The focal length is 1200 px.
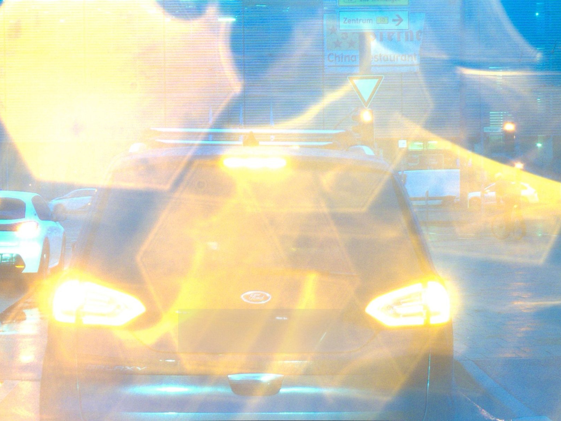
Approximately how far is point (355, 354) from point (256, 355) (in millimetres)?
386

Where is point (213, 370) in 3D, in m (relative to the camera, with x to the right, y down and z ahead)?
(-0.26, 0.62, 4.69)

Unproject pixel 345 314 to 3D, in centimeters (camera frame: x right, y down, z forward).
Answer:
(26, 41, 474)

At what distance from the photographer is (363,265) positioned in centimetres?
476

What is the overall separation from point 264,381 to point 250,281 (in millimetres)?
393

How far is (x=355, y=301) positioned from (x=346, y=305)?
0.16ft

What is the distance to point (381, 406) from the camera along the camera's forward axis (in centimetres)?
480

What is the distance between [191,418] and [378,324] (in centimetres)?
82

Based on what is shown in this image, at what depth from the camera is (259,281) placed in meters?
4.73

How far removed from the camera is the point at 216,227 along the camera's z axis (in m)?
4.78

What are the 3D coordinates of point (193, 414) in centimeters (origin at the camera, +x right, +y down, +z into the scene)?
(-33, 78, 462)

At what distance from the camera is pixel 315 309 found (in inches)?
186

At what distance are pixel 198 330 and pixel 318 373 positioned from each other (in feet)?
1.65

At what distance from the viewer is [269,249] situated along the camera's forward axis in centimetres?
473

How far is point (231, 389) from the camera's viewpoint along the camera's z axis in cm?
471

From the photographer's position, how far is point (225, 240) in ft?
15.5

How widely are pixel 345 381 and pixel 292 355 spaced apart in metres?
0.23

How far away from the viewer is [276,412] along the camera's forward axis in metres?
4.68
